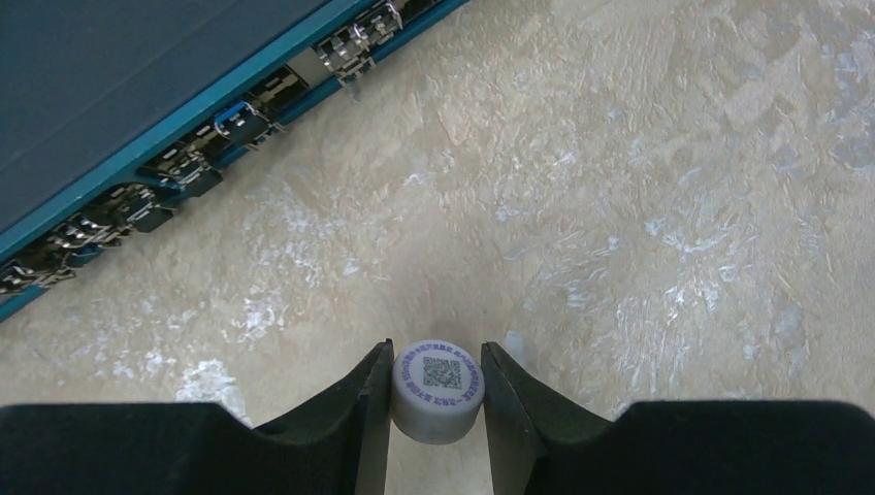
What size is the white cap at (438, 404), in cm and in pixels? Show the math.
Physical size: about 2.8 cm
Opposite edges: (438, 340), (438, 443)
Size in pixels = 443 - 340 = 103 px
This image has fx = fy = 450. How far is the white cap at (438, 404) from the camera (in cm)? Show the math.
Distance from the camera = focal length * physical size / size in pixels = 450 * 2.8 / 103 = 12.2 cm
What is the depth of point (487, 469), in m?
0.168
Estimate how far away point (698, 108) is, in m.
0.162
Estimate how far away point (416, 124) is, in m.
0.170
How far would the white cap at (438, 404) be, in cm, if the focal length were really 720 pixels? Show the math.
Distance from the camera = focal length * physical size / size in pixels = 720 * 2.8 / 103 = 19.6 cm
